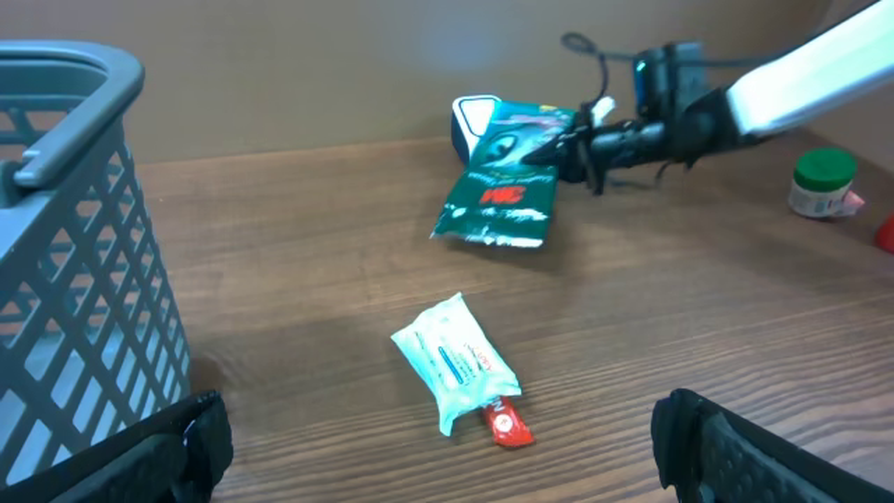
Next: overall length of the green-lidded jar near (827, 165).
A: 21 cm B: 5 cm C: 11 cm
C
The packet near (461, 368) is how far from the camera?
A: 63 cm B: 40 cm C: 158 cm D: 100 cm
B
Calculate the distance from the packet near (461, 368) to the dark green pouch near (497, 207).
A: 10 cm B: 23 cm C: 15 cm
B
